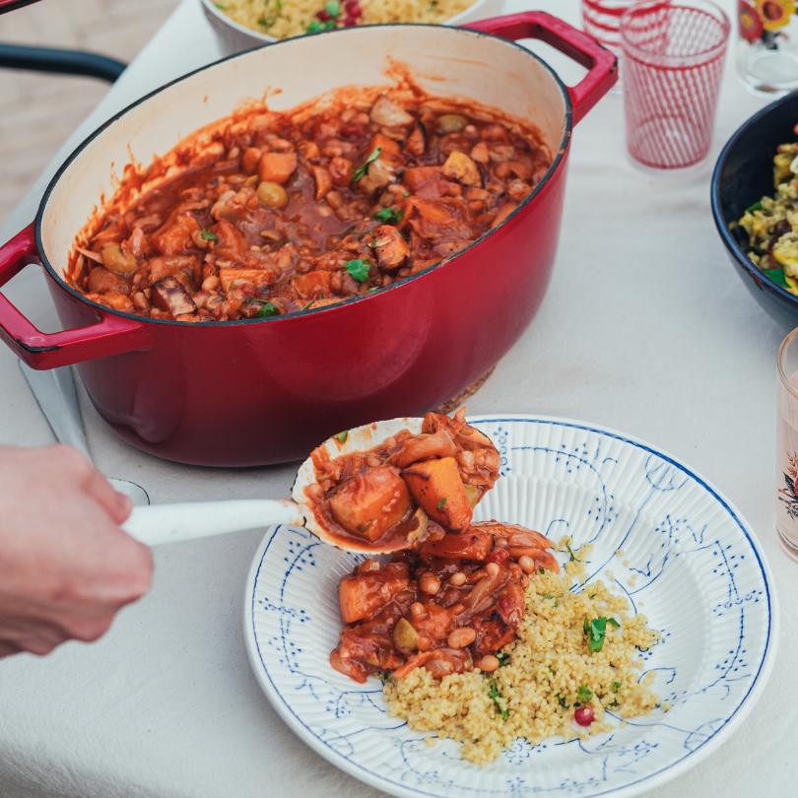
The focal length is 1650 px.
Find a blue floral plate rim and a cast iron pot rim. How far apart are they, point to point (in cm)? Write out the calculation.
Blue floral plate rim: at (613, 791), depth ≈ 71.9 cm
Cast iron pot rim: at (343, 302), depth ≈ 82.1 cm
Difference across the image ≈ 25.0 cm
Depth difference = 82.1 - 71.9 = 10.2 cm
Total distance = √(difference across the image² + depth difference²) = √(25.0² + 10.2²) = 27.0 cm
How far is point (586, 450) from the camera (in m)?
0.875
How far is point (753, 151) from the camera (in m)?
0.983
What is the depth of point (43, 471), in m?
0.672
